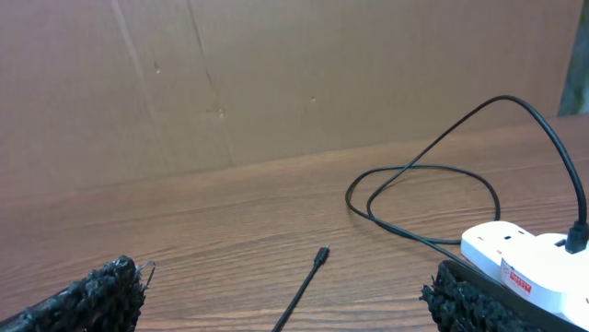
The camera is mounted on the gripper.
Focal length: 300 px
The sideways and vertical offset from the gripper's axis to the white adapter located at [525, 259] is 19 cm to the right and 10 cm down.
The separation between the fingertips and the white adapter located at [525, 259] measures 25 cm.
